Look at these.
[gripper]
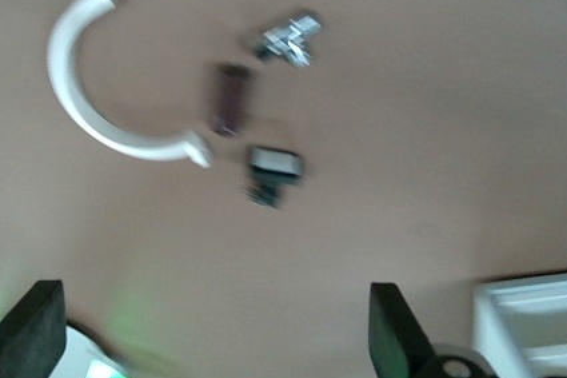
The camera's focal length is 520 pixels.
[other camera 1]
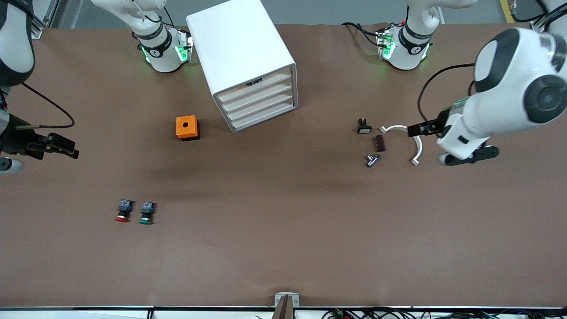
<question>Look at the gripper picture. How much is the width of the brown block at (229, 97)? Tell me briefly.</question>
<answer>Approximately 3.1 centimeters.</answer>
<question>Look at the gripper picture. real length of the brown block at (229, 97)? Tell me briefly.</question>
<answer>close to 6.7 centimeters</answer>
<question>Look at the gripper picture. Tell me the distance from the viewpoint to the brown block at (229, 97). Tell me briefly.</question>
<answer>Approximately 46.4 centimeters.</answer>
